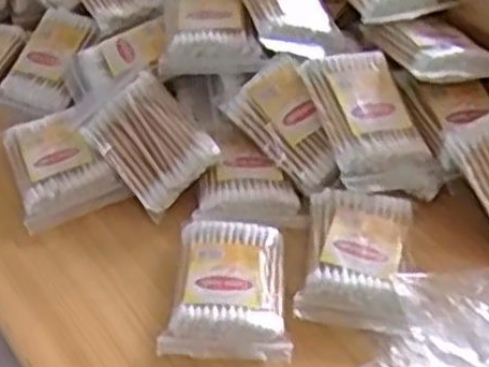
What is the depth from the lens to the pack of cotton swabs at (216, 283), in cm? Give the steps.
Opposite edges: (224, 220), (224, 358)
Real size across the line of sight ≈ 7.2 cm
Size in the image = 358 - 220 = 138 px
Focal length ≈ 830 px
Distance from the camera = focal length × real size / size in the image = 830 × 7.2 / 138 = 43.3 cm
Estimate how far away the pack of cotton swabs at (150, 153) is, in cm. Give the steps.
Opposite edges: (108, 97), (189, 186)
Real size across the line of sight ≈ 7.1 cm
Size in the image = √((189 - 108)² + (186 - 97)²) = 120 px
Distance from the camera = focal length × real size / size in the image = 830 × 7.1 / 120 = 49.1 cm
